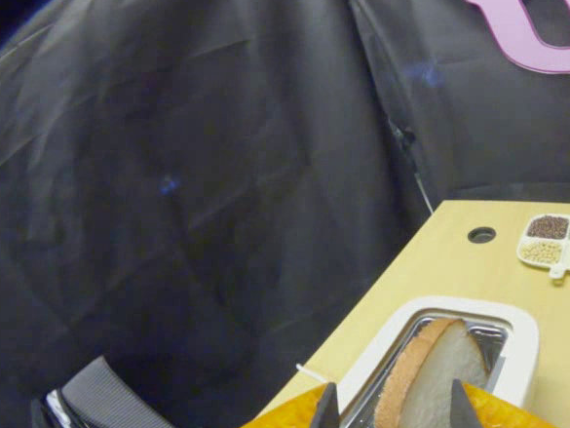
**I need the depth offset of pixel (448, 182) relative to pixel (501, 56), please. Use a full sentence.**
Along the optical axis, pixel (448, 182) is offset behind pixel (501, 56) by 25.3 cm.

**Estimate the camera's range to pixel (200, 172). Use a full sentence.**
Pixel (200, 172) lies at roughly 67.8 cm from the camera.

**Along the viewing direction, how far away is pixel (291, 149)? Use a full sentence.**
The camera sees pixel (291, 149) at a depth of 77.2 cm.

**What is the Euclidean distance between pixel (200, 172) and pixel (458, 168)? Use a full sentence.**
Taking depth into account, pixel (200, 172) and pixel (458, 168) are 64.8 cm apart.

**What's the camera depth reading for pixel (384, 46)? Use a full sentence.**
From the look of it, pixel (384, 46) is 74.6 cm from the camera.

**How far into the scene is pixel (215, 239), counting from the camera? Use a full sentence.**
Pixel (215, 239) lies at roughly 70.3 cm from the camera.

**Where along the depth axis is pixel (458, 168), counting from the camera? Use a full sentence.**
Relative to the camera, pixel (458, 168) sits at a depth of 76.4 cm.

